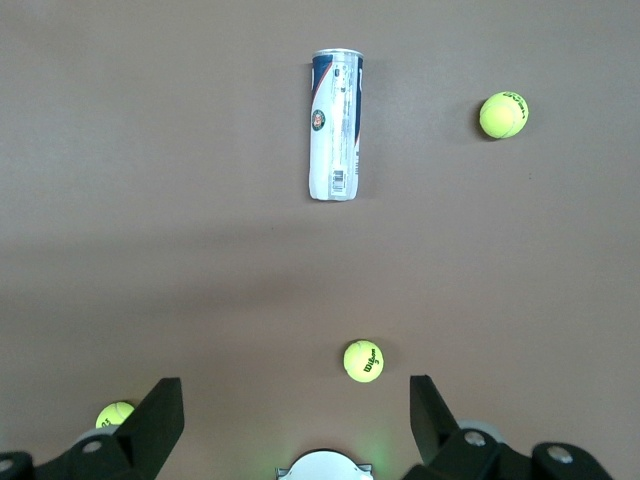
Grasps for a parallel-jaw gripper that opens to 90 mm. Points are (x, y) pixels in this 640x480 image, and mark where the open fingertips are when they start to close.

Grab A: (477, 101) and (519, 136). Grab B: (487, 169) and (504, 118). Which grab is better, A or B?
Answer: A

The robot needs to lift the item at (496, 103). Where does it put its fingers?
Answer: [[495, 87], [503, 144]]

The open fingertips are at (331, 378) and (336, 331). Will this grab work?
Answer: No

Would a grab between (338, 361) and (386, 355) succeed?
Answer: Yes

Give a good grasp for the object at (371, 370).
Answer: [[338, 361], [386, 354]]

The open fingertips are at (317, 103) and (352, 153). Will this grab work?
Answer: No

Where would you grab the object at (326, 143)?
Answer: [[305, 127], [364, 129]]

